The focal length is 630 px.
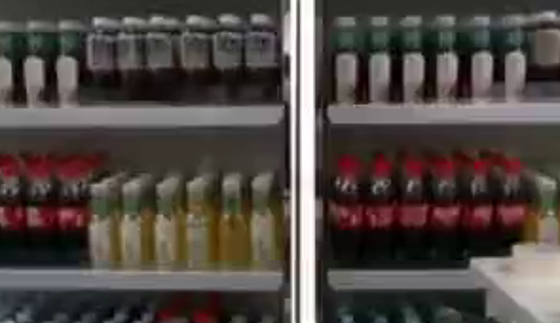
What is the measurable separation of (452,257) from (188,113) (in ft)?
2.14

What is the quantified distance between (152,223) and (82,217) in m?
0.16

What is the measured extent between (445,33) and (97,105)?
0.79 m

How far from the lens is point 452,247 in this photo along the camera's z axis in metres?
1.35

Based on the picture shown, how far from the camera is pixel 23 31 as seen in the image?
4.750 ft

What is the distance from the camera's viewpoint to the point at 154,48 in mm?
1415

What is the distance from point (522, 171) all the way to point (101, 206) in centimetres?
93.8

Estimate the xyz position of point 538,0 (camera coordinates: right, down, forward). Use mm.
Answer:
(646, -399, 1570)

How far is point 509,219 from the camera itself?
4.365ft

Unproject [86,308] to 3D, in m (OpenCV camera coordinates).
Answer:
(-0.489, 0.373, 1.586)

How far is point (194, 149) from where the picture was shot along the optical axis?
5.539 feet

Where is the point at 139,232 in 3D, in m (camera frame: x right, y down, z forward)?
(-0.307, 0.157, 1.384)

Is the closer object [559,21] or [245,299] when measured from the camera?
[559,21]

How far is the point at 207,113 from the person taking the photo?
1365 mm

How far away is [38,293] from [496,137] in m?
1.24

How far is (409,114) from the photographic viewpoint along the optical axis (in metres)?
1.33

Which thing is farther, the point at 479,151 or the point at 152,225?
the point at 479,151

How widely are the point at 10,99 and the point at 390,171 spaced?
0.87 meters

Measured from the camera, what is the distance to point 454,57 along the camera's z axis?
1.36m

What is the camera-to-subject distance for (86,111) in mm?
1375

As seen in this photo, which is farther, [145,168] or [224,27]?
[145,168]
